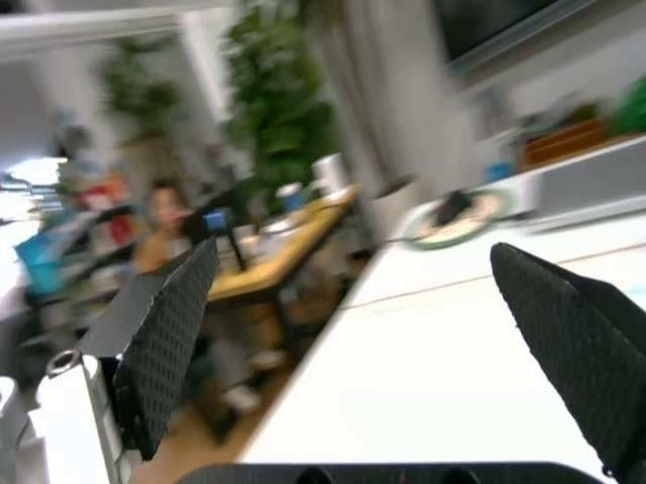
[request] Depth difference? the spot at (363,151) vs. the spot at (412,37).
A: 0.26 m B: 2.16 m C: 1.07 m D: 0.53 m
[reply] D
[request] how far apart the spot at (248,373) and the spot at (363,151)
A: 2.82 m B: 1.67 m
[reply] B
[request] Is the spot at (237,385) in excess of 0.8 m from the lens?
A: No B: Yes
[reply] B
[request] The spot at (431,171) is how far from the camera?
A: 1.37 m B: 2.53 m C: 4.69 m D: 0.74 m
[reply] B
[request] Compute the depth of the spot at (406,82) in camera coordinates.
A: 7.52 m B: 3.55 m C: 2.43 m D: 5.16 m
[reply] C
